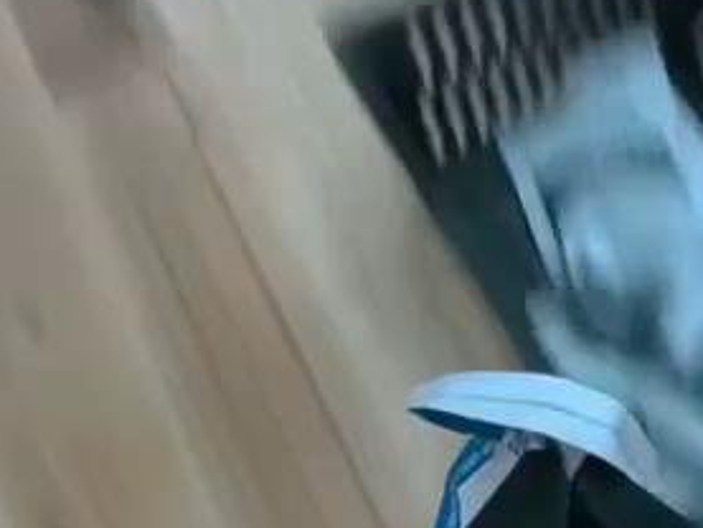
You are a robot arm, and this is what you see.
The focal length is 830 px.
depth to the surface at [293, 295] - 8in
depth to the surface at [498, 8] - 8in
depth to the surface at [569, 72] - 9in
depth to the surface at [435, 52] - 8in
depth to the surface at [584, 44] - 8in
